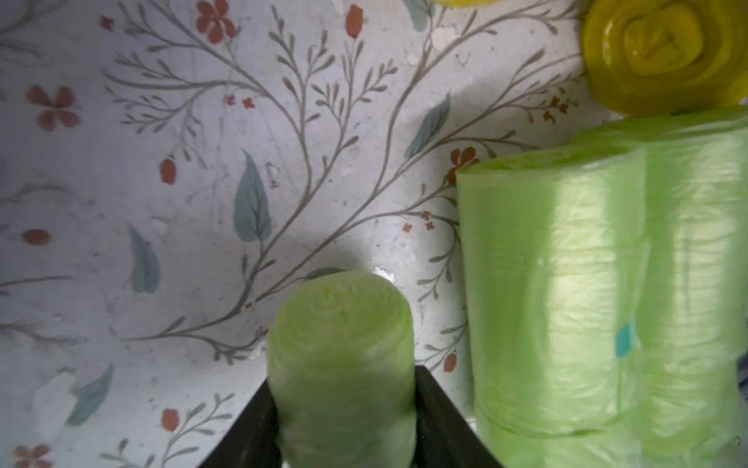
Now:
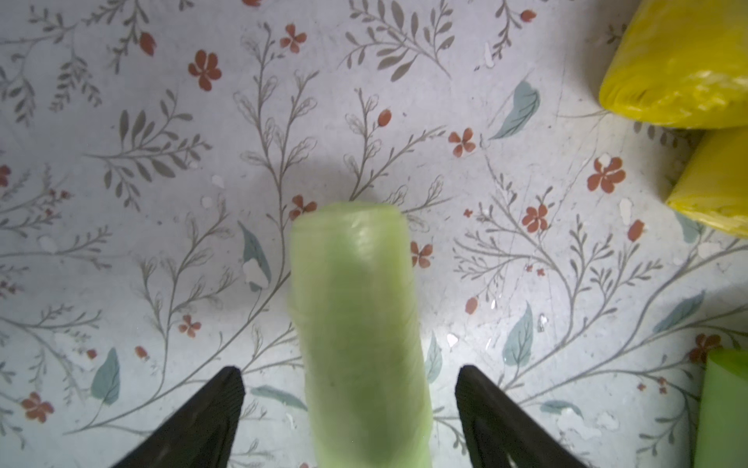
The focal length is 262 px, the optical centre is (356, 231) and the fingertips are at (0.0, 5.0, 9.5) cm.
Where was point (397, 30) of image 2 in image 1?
out of view
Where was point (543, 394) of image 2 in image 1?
[302, 265]
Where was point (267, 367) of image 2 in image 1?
out of view
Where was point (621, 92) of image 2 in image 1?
out of view
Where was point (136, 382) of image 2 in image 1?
out of view
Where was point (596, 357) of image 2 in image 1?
[350, 205]
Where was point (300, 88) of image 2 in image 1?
out of view
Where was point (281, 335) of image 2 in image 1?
out of view
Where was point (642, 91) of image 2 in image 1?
out of view
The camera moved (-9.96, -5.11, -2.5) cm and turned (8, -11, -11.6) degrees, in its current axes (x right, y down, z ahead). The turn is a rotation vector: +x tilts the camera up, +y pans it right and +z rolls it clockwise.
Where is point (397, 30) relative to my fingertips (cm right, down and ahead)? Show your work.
Same point in image 1: out of view, so can't triangulate
Estimated depth ≈ 11.8 cm
Right of the camera ≈ 1.9 cm
Down from the camera ≈ -8.5 cm
Offset = (right, down, depth) − fingertips = (1.9, -8.5, 11.8) − (0.0, 5.0, 9.5) = (1.9, -13.5, 2.3) cm
Would the fingertips close on that exact spot? no
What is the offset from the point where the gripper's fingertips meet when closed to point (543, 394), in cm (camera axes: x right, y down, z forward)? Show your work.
Same point in image 1: (302, 265)
Lens distortion: small
Corrected for the turn = (302, 265) rotated by (-8, 11, 11.6) degrees = (343, 295)
Parallax in x = 343 − 543 = -200 px
Pixels from centre = 343 − 356 = -13 px
Depth = (focal length × move right − pixels from centre × move ahead) ÷ parallax = (262 × (-9.96) − (-13) × (-2.5)) ÷ (-200) = (-2609.52 − 32.5) ÷ (-200) = -2642.02 ÷ (-200) = 13.2 cm
Right of the camera ≈ 9.5 cm
Down from the camera ≈ 7.7 cm
Offset = (right, down, depth) − fingertips = (9.5, 7.7, 13.2) − (0.0, 5.0, 9.5) = (9.5, 2.7, 3.7) cm
Would the fingertips close on that exact spot? no
